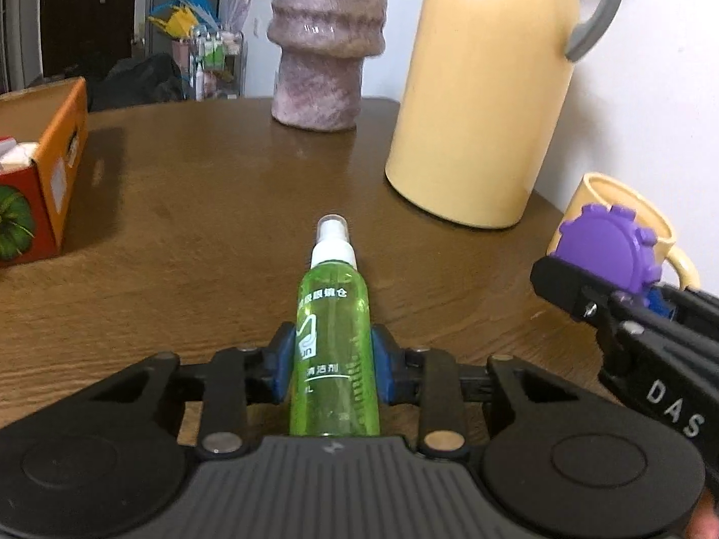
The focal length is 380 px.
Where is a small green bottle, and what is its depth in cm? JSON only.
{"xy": [332, 379], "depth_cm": 11.6}
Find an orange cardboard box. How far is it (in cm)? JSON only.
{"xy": [27, 228], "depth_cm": 18.0}
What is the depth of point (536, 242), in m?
0.305
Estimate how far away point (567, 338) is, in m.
0.214
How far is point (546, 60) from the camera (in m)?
0.219
